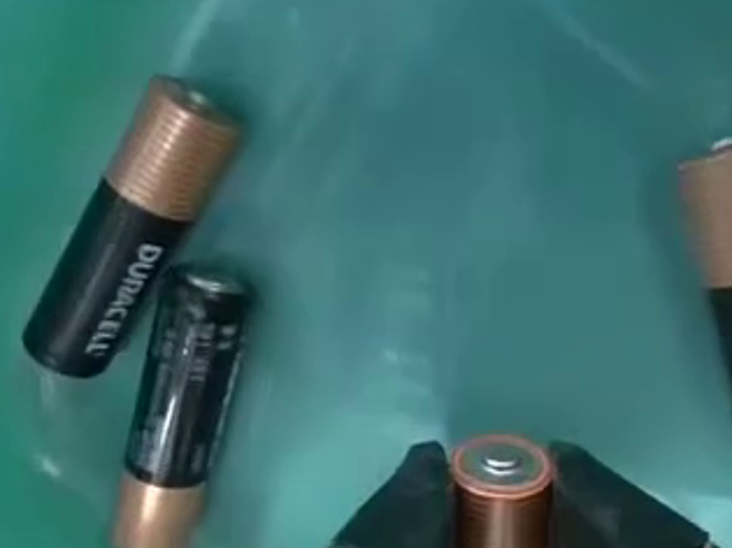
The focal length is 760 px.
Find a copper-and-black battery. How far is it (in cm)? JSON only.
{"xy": [170, 159], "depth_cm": 10.2}
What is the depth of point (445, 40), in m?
0.100
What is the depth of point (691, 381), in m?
0.105
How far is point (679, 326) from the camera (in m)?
0.103
